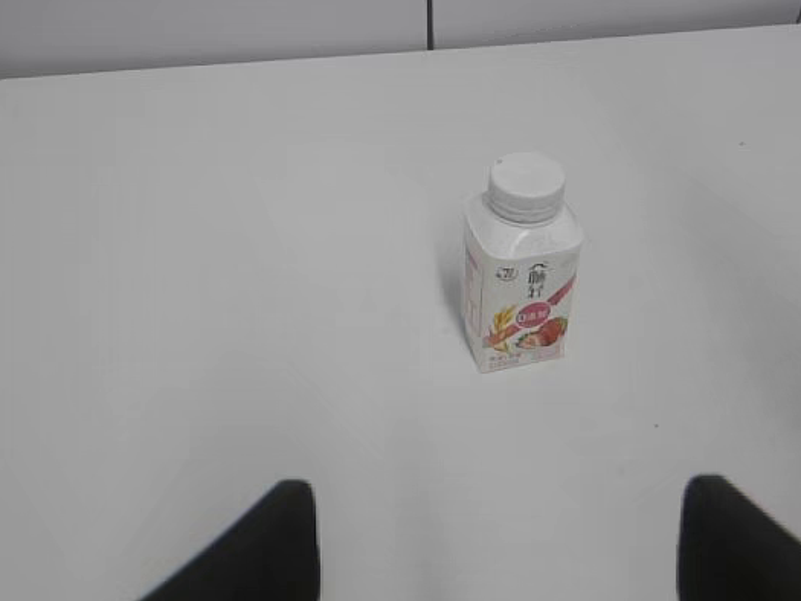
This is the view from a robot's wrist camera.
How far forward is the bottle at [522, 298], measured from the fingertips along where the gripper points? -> 0.244 m
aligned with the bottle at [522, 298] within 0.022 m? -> No
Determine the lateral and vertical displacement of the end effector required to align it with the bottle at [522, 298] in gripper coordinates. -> 0.015 m to the right, then 0.049 m down
